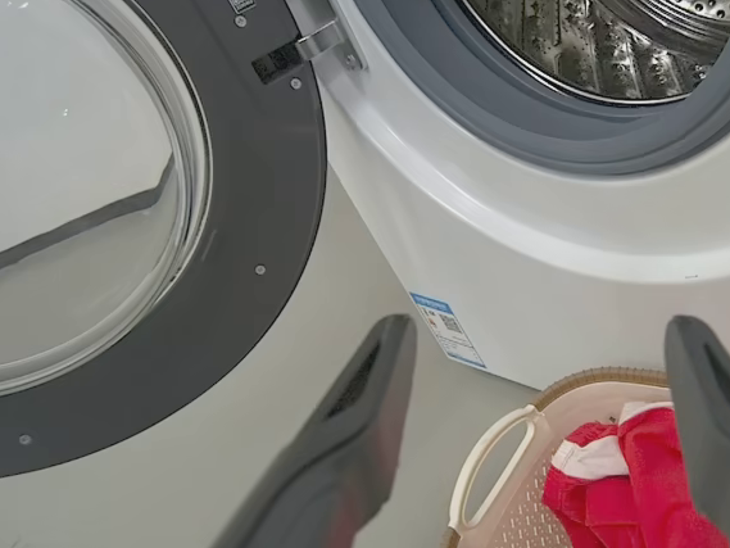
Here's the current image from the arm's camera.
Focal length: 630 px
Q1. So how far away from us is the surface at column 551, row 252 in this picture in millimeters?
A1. 476 millimeters

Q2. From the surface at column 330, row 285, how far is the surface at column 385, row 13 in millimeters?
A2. 667 millimeters

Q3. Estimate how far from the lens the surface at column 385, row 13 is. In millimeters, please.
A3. 451 millimeters

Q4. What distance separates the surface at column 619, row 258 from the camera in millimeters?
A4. 431 millimeters

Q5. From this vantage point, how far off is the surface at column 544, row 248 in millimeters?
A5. 480 millimeters

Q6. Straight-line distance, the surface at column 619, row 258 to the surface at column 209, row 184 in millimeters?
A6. 307 millimeters

